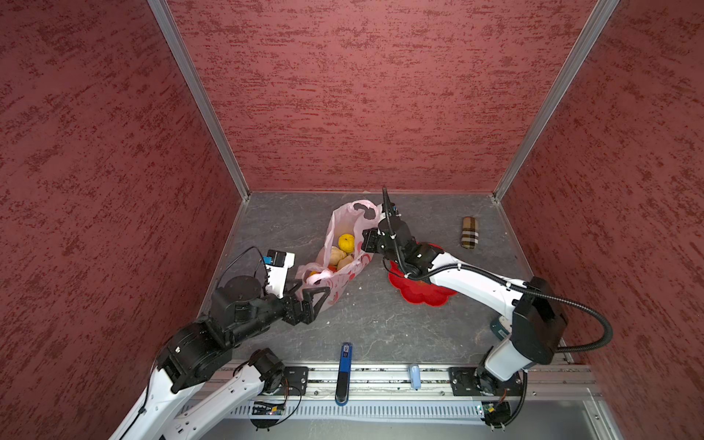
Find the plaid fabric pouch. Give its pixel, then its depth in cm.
(470, 234), 105.6 cm
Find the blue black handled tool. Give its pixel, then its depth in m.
(347, 348), 0.781 m
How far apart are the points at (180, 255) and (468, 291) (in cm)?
84.0
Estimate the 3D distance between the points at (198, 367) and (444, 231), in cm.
94.4
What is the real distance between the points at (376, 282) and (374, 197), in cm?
43.2
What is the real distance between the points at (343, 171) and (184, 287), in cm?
72.6
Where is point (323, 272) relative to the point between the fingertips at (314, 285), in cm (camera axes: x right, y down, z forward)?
2.6, -3.6, -3.9
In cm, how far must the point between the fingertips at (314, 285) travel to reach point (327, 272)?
6.2
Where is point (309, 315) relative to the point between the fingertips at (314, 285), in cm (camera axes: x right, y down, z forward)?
0.8, 3.4, -9.8
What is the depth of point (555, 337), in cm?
45.7
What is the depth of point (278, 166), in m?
1.161
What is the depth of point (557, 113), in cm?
92.1
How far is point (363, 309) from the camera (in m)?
0.896
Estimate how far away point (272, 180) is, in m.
1.224
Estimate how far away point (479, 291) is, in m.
0.514
